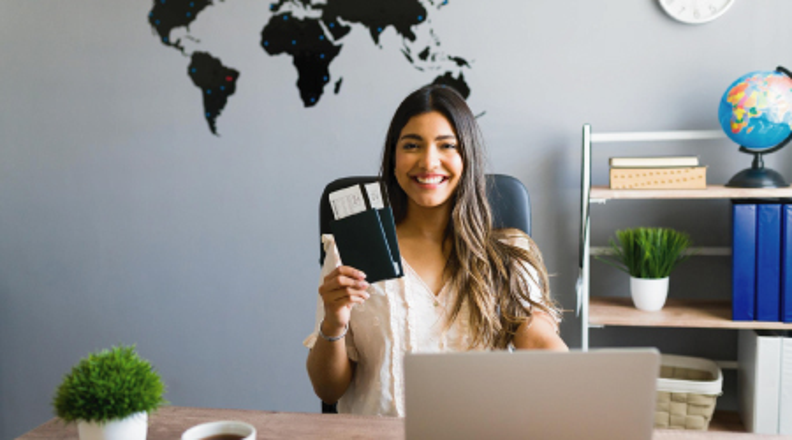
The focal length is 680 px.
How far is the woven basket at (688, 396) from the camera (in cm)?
199.9
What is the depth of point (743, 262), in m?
1.94
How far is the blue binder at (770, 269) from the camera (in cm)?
192.4
